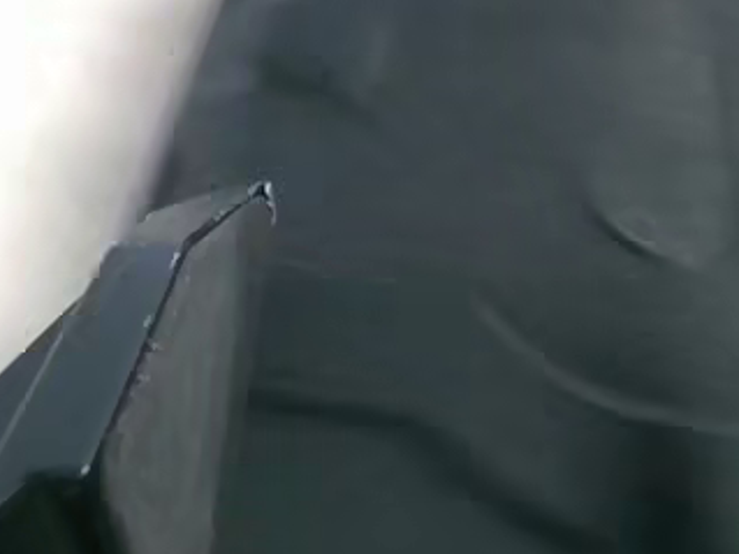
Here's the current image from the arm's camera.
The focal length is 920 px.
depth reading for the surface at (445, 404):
4 inches
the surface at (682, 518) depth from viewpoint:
4 inches
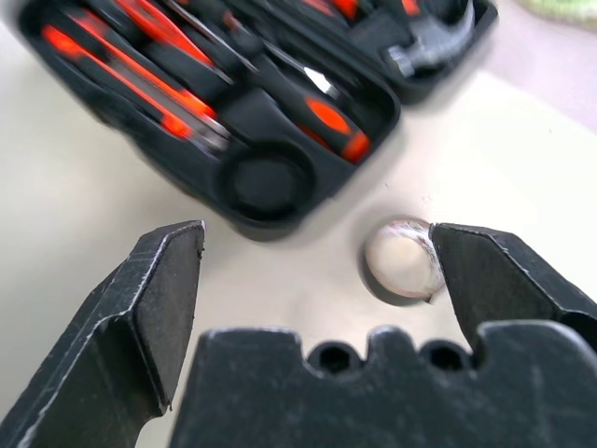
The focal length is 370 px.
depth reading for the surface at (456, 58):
10 inches
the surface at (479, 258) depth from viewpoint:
3 inches
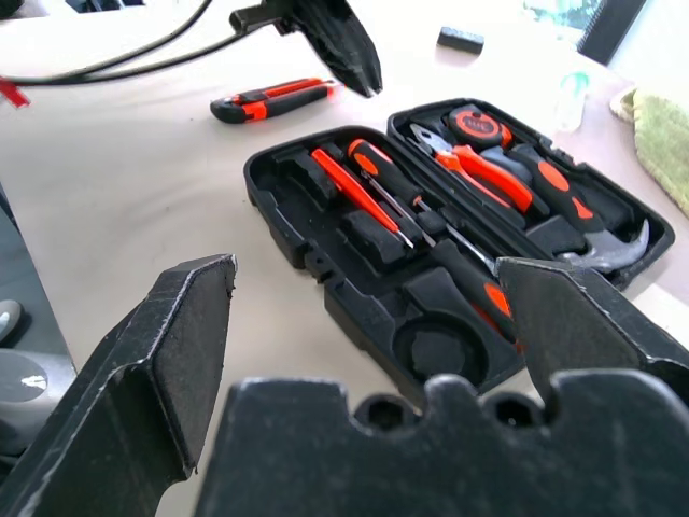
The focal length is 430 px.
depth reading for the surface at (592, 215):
14 inches
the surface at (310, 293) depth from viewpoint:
11 inches
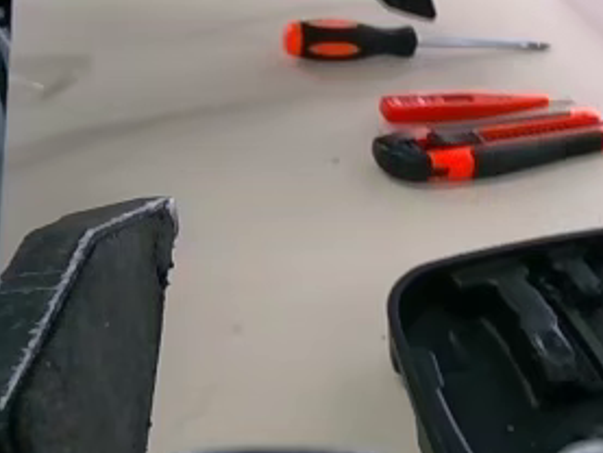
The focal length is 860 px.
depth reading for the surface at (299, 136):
18 inches
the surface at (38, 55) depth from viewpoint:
20 inches
